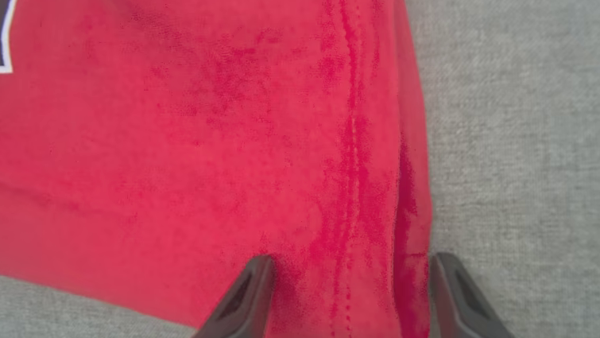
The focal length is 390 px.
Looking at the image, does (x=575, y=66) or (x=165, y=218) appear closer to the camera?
(x=575, y=66)

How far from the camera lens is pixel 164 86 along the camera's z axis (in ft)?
0.413

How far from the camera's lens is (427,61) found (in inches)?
3.82

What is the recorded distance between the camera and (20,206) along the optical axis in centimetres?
14.5

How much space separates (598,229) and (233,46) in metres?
0.102

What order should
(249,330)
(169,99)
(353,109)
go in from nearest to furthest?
(249,330)
(353,109)
(169,99)

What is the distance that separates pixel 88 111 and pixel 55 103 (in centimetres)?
1.5

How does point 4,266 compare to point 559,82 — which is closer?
point 559,82

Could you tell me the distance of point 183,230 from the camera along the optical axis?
0.118 meters

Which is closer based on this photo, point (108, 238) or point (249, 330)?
point (249, 330)

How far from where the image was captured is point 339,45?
0.106 m

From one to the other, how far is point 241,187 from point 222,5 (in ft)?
0.156

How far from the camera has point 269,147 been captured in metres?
0.112

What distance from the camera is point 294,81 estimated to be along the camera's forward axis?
4.36 inches

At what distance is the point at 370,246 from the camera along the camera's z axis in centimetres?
9.4

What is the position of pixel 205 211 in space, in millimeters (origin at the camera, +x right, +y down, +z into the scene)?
(-27, 13, 117)

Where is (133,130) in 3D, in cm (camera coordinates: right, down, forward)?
(-5.1, -1.1, 12.9)

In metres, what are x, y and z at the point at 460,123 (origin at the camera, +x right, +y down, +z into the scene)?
(0.038, -0.011, 0.092)

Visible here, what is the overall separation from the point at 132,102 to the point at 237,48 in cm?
3.9

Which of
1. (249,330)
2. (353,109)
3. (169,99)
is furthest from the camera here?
(169,99)

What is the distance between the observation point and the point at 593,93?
0.082m

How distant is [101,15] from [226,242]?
0.082 meters
